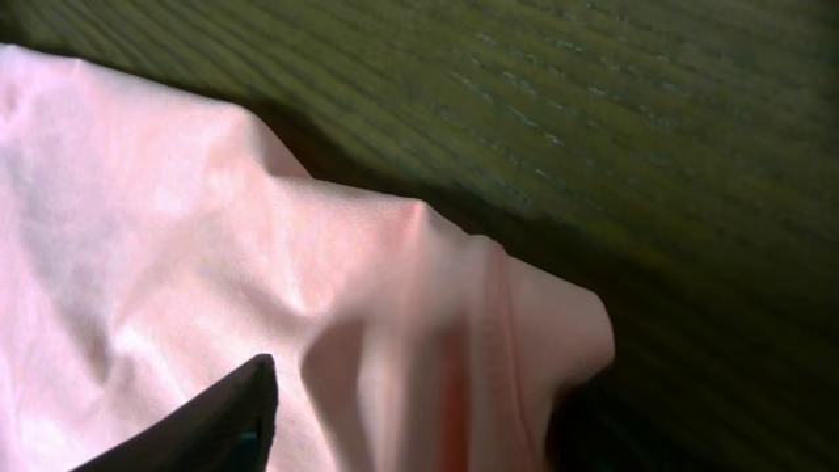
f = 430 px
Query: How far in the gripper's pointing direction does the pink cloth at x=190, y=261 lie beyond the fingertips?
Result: Roughly 43 mm
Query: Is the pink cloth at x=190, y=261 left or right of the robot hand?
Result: Left
